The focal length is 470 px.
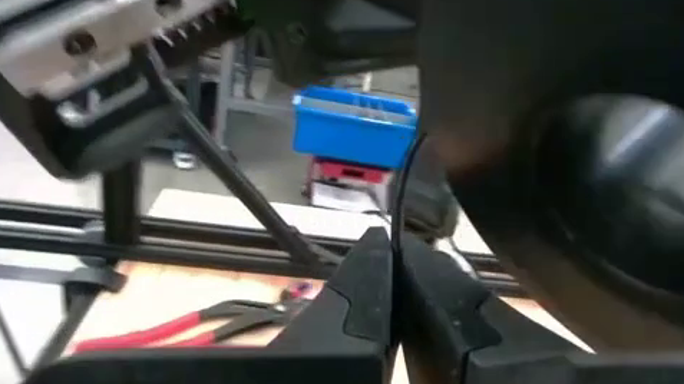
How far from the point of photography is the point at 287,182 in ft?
7.970

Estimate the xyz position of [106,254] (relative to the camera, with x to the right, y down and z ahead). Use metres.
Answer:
(-0.273, 0.072, 0.544)

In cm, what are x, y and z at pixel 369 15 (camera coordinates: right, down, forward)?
(0.6, -3.9, 10.1)

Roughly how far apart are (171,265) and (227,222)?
11.7cm

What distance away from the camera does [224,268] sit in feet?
1.871

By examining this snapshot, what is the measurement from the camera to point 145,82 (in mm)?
113

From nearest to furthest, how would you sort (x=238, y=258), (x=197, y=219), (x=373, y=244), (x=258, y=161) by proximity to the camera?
1. (x=373, y=244)
2. (x=238, y=258)
3. (x=197, y=219)
4. (x=258, y=161)

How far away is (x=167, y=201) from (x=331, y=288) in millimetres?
658

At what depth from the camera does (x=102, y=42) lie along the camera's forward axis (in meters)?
0.096

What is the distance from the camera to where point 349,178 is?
2.119 m

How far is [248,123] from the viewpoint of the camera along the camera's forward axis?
10.136ft

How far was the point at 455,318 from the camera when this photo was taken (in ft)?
0.217

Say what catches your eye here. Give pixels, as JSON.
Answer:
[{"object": "thin strand", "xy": [397, 207]}]

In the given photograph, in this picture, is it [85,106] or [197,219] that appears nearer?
[85,106]

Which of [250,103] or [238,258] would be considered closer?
[238,258]

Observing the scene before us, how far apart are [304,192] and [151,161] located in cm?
82.9

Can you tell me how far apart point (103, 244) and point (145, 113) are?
49.0cm

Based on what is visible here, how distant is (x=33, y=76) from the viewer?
0.297ft
